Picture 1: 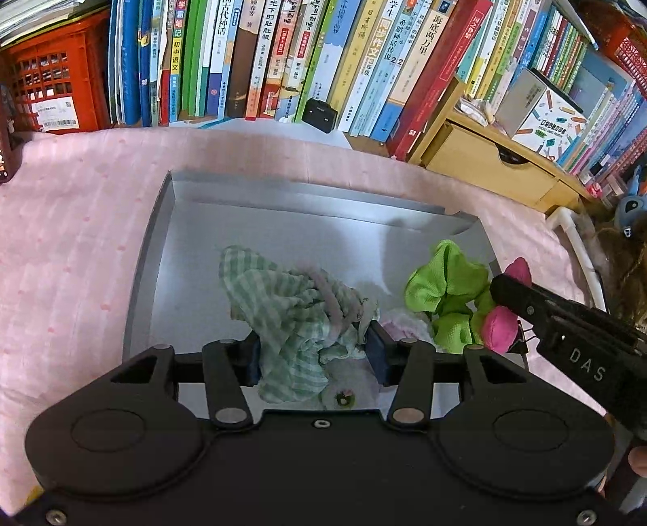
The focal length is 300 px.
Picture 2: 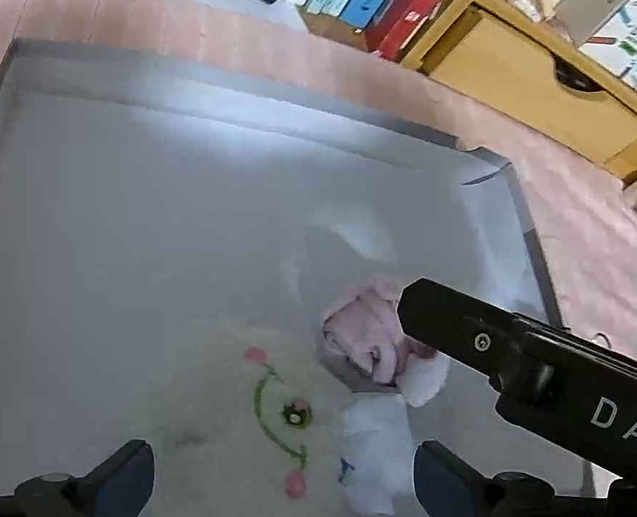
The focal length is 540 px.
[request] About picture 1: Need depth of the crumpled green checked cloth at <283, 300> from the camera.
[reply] 12.9 centimetres
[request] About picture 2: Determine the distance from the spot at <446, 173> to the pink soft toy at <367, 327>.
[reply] 16.4 centimetres
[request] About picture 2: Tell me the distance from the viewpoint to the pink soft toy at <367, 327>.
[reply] 21.0 centimetres
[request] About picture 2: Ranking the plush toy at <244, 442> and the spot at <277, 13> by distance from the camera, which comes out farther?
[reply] the spot at <277, 13>
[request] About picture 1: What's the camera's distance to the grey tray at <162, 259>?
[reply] 20.1 centimetres
